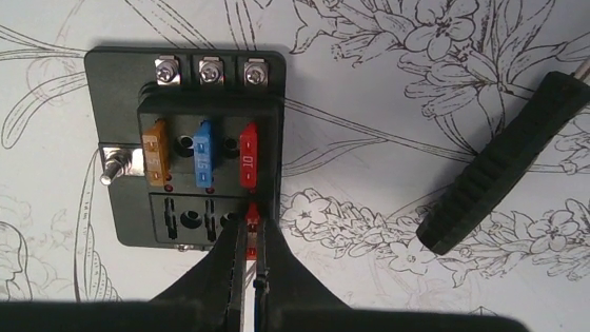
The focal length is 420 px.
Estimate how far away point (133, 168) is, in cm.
16.1
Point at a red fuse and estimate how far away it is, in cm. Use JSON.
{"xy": [249, 135], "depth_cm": 13.5}
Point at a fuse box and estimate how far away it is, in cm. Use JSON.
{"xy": [188, 118], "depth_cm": 14.0}
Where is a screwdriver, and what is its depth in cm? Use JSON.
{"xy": [488, 179], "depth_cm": 14.2}
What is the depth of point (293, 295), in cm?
8.1
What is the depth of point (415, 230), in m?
0.173
